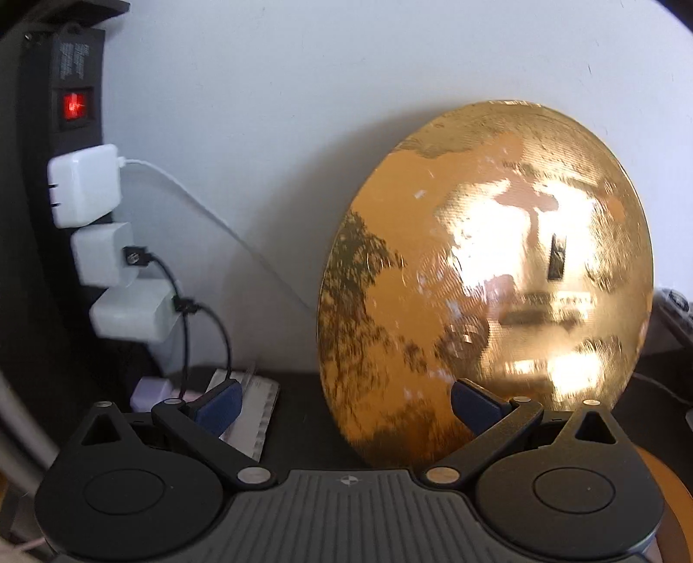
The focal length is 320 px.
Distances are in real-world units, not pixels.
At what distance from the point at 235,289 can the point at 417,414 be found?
0.693ft

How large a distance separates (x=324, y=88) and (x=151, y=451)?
26.1 centimetres

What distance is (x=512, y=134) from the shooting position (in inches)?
7.40

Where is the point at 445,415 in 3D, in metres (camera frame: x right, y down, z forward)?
(0.076, 0.088, 0.237)

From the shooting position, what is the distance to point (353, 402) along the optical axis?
0.225 metres

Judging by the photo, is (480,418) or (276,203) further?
(276,203)

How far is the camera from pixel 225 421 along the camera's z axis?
0.120m

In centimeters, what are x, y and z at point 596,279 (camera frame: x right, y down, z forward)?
(22.0, -2.2, 22.5)

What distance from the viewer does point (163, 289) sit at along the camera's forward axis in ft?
0.693

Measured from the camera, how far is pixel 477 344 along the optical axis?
224mm

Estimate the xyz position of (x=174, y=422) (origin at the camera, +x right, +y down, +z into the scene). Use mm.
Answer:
(-50, 34, 78)

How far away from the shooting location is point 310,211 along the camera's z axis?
10.82 inches

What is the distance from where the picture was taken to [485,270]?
21.1cm

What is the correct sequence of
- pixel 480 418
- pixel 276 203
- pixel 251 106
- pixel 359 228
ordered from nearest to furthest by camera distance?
pixel 480 418 → pixel 359 228 → pixel 251 106 → pixel 276 203

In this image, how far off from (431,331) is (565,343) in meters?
0.135

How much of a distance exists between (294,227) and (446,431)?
220 mm

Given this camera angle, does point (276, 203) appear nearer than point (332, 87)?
No

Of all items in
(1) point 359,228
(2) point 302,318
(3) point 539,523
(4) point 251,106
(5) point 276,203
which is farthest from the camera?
(2) point 302,318

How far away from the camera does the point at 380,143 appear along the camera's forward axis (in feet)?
0.802

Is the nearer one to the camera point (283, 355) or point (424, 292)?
point (424, 292)

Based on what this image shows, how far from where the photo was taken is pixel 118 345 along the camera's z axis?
0.224 meters

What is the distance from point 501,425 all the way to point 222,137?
0.274 m

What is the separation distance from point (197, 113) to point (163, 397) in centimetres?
25.4
